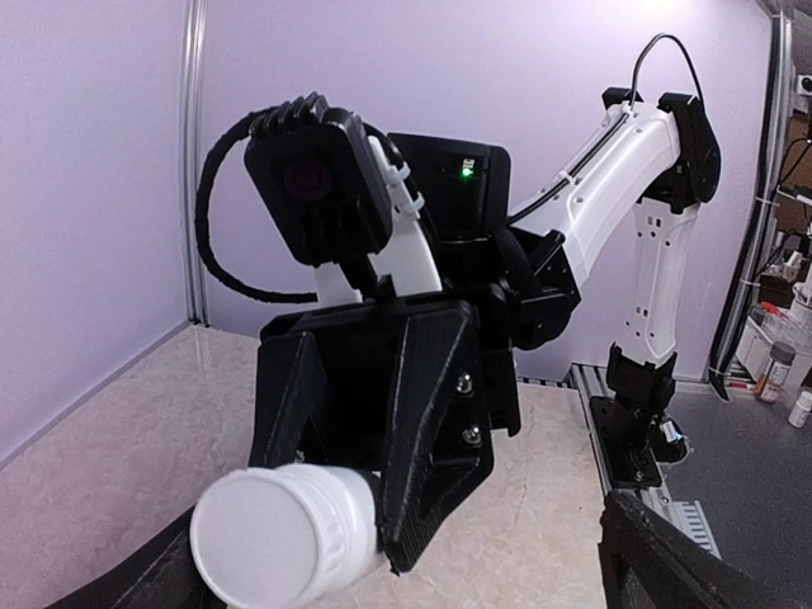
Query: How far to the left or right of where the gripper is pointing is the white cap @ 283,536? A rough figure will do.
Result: left: 2 cm
